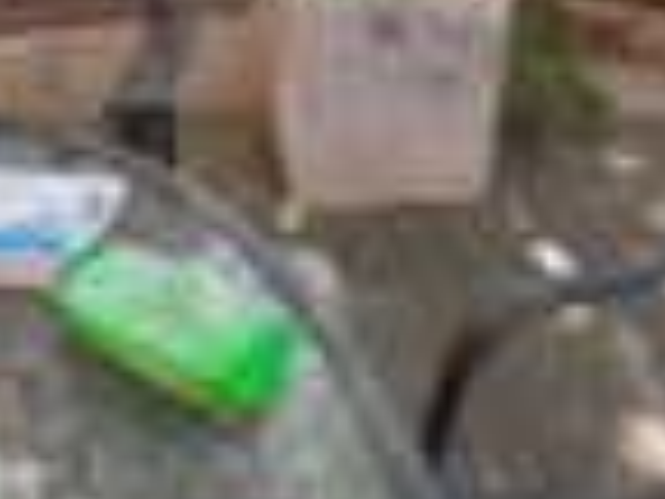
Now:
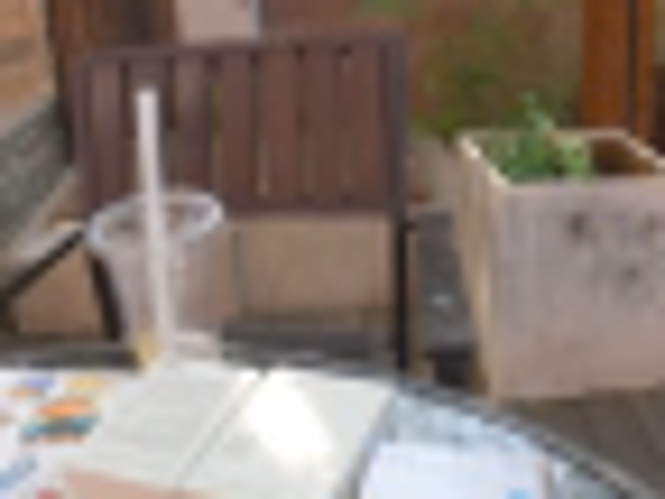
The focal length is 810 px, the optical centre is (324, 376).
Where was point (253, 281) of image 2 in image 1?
[66, 95]
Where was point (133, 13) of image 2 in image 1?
out of view
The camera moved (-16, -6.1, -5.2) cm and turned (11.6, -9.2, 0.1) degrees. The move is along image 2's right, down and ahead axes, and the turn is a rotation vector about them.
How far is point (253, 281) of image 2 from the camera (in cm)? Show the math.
In image 1: (66, 95)
Lens distortion: too large to triangulate
Estimated depth ≈ 225.2 cm
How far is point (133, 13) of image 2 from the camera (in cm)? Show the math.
In image 1: out of view, so can't triangulate
Estimated depth ≈ 293.4 cm
